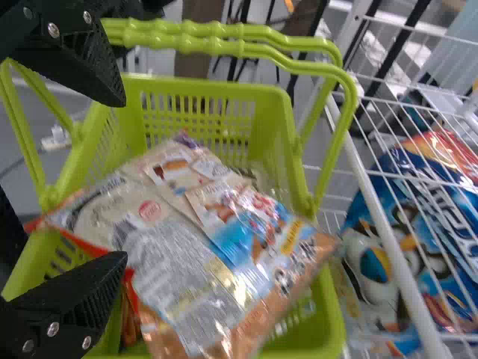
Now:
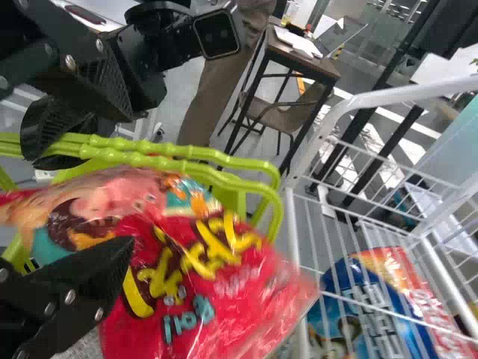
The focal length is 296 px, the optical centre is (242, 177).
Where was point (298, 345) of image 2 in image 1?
[377, 222]
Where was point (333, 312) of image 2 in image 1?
[386, 202]
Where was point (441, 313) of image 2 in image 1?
out of view
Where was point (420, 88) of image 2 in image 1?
out of view
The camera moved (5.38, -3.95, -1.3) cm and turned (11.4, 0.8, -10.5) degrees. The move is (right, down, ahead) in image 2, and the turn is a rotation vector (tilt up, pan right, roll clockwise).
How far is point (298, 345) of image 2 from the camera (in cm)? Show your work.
Match in image 1: (377, 222)
Lens distortion: small
Without the rotation = (377, 222) rotated by (-11.4, -0.8, 10.5) degrees = (363, 310)
Parallax in x = 363 - 298 = 65 px
Pixels from centre = 363 - 242 = 121 px
Depth = (focal length * move right - pixels from centre * move ahead) / parallax = (296 * 5.38 - 121 * (-1.3)) / 65 = (1592.48 - (-157.3)) / 65 = 1749.78 / 65 = 26.9 cm
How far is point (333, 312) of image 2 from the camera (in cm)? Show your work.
Match in image 1: (386, 202)
Lens distortion: small
Without the rotation = (386, 202) rotated by (-11.4, -0.8, 10.5) degrees = (375, 289)
Parallax in x = 375 - 333 = 42 px
Pixels from centre = 375 - 242 = 133 px
Depth = (focal length * move right - pixels from centre * move ahead) / parallax = (296 * 5.38 - 133 * (-1.3)) / 42 = (1592.48 - (-172.9)) / 42 = 1765.38 / 42 = 42.0 cm
